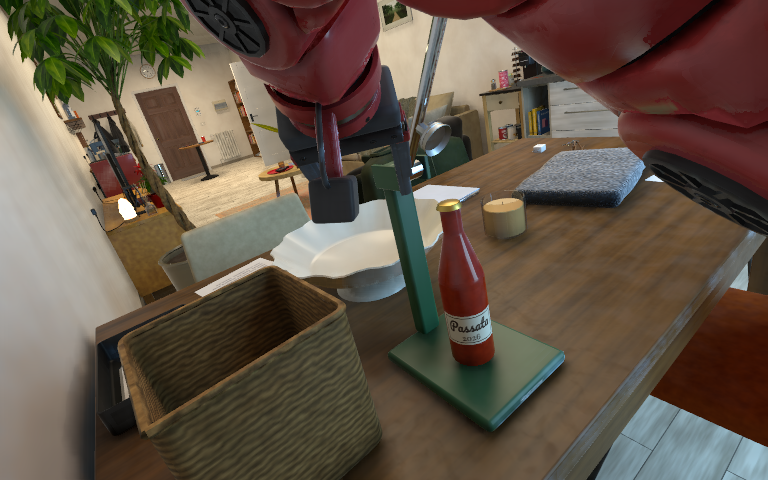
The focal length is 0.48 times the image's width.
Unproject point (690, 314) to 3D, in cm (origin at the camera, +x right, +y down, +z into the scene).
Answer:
(46.1, 11.2, 57.7)

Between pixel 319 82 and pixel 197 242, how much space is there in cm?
116.4

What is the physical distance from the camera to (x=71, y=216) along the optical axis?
64.18 inches

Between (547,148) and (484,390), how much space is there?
1.29 m

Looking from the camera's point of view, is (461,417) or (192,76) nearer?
(461,417)

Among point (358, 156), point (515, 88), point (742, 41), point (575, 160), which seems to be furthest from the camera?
point (358, 156)

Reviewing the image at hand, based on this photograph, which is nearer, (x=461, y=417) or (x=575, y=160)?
(x=461, y=417)

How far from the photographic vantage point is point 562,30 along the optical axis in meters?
0.09

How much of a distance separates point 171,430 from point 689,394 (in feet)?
3.01

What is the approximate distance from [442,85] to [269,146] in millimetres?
4688

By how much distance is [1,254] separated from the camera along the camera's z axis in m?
0.66

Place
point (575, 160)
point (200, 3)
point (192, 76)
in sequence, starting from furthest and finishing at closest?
point (192, 76) → point (575, 160) → point (200, 3)

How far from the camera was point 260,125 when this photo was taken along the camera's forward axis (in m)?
5.08

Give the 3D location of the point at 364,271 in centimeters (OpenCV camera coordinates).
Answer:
(-3.2, 5.2, 63.5)

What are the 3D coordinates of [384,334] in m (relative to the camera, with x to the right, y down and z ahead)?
(0.001, 0.163, 0.661)

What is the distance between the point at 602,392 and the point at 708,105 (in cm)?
47.5

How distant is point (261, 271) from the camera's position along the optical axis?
0.53m

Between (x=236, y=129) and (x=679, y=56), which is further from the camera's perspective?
(x=236, y=129)

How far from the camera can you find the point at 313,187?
0.20m

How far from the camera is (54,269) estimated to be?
3.092ft

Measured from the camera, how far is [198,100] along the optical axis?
933.9 cm

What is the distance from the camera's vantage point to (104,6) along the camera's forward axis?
1.42 meters

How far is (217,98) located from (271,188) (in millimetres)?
5175
